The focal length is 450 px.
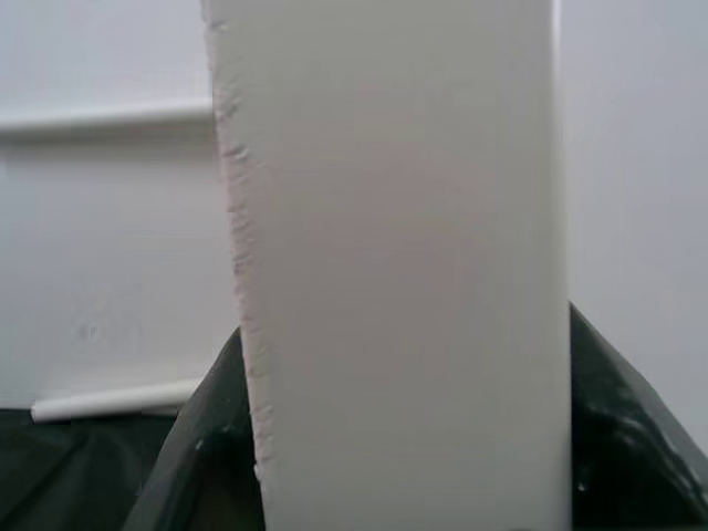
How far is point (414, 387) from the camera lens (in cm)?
5.9

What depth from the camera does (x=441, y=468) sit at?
60 mm

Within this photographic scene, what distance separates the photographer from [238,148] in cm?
5.7

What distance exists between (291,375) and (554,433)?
1.40 inches

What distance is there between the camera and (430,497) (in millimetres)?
60

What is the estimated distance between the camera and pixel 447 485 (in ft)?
0.20

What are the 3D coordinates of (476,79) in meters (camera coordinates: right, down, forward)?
(0.016, -0.023, 0.057)

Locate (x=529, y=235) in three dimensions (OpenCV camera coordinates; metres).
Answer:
(0.022, -0.003, 0.057)

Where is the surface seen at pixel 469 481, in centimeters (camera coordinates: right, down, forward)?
(1.6, 3.0, 6.0)

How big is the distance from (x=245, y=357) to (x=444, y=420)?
28 millimetres

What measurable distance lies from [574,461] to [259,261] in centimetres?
5.1

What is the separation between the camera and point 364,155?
5.8 centimetres

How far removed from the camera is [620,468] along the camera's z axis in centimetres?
5.7

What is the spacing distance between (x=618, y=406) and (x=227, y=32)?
69 mm

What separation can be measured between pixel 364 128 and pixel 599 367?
46 millimetres

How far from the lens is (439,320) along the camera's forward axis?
59 mm

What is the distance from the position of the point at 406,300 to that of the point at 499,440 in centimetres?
2.2

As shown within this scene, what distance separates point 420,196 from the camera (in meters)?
0.06
